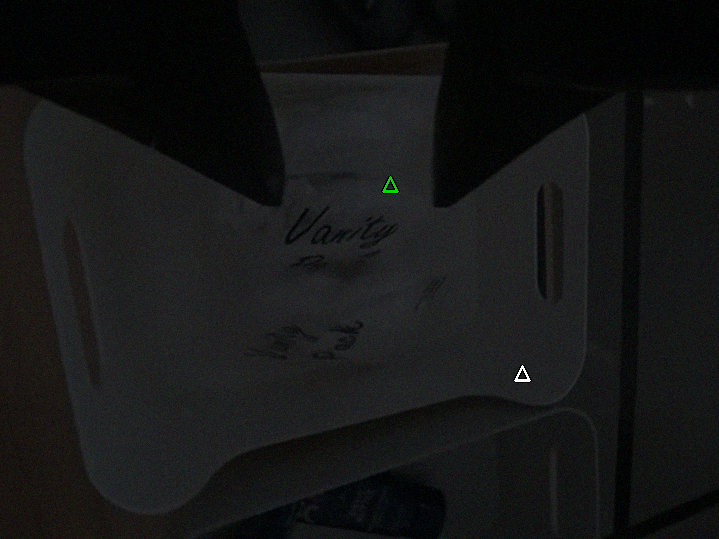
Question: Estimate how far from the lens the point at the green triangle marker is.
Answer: Its depth is about 0.173 meters.

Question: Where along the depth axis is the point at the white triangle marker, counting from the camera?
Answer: It's 0.224 meters away.

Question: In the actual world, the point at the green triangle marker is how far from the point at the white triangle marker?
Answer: About 0.115 meters.

